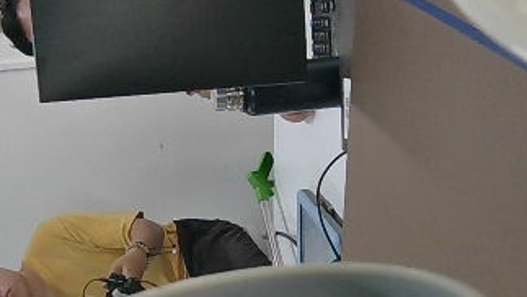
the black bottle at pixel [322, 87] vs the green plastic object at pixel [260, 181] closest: the black bottle
